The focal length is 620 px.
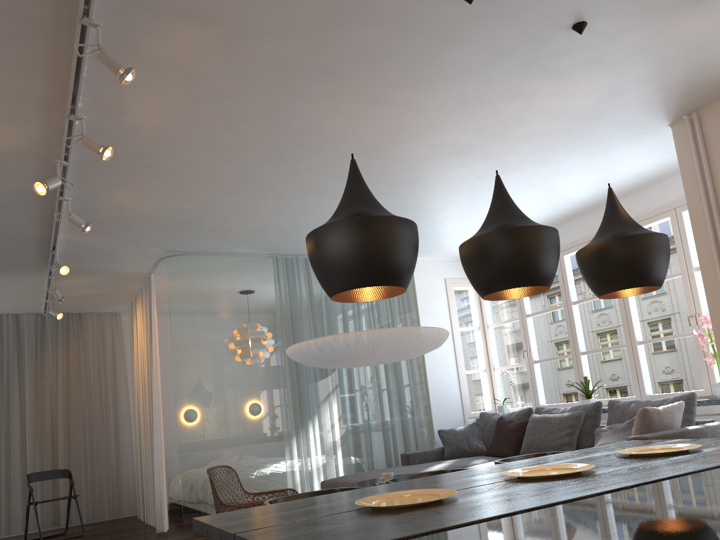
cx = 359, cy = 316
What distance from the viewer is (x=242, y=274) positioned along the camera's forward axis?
6.41 meters

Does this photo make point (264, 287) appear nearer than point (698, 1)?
No

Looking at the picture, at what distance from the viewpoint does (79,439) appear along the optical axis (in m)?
8.08

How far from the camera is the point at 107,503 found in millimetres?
8051

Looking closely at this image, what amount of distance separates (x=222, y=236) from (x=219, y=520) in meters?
4.00

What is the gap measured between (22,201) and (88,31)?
7.35ft

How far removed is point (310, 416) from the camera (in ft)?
21.2

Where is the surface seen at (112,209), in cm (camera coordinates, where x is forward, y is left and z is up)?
(486, 194, 84)

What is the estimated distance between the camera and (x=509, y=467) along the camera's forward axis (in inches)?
113

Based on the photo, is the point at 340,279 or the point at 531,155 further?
the point at 531,155

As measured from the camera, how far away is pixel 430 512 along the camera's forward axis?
6.09ft

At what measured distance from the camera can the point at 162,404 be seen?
8.97 meters

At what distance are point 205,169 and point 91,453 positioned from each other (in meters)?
5.36

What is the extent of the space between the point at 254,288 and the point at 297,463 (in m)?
1.84

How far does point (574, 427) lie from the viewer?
552 cm

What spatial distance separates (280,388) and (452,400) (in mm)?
2155

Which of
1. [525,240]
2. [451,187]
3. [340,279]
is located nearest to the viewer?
[340,279]

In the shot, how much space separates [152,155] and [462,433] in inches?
169

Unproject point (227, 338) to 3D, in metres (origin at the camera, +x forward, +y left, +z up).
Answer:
(6.20, 1.32, -0.22)

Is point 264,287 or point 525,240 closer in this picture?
point 525,240

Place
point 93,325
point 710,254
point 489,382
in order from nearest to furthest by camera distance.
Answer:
point 710,254 → point 489,382 → point 93,325

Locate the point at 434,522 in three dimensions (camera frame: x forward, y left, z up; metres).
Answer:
(1.69, -0.20, -0.56)

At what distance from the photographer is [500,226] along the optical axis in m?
2.46
